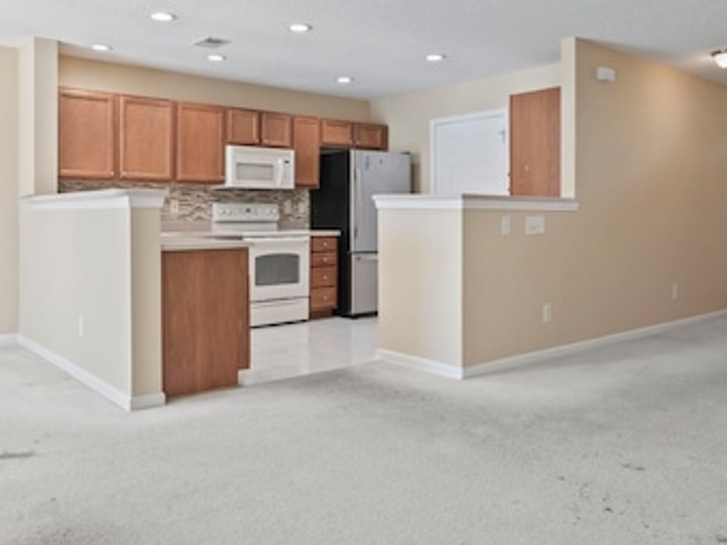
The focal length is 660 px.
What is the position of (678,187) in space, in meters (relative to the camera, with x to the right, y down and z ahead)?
(2.85, -0.79, 6.01)

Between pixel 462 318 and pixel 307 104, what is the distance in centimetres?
370

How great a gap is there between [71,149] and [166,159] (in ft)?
2.75

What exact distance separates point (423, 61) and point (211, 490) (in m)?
4.22

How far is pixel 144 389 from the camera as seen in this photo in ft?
11.9

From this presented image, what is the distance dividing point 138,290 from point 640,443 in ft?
8.62

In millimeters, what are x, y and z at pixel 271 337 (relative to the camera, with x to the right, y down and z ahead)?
(-800, 546, 5679)

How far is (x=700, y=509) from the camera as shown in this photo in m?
2.49

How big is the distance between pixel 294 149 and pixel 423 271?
2.80m

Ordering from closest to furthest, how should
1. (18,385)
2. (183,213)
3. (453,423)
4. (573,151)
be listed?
1. (453,423)
2. (18,385)
3. (573,151)
4. (183,213)

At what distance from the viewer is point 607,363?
4.73 metres

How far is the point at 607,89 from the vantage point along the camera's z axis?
515 cm

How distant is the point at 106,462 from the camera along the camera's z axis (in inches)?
112

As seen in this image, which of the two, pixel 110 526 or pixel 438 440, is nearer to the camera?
pixel 110 526

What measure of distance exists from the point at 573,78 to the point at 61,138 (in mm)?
4061

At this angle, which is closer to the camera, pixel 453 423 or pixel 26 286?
pixel 453 423

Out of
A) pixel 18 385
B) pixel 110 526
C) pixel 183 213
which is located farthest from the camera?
pixel 183 213

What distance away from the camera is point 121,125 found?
549 cm

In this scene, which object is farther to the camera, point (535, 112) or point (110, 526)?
point (535, 112)

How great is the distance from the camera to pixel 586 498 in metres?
2.55

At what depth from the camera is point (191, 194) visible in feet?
20.7

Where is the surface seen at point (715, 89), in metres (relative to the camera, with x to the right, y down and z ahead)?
(3.46, -1.82, 6.47)

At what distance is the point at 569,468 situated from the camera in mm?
2836
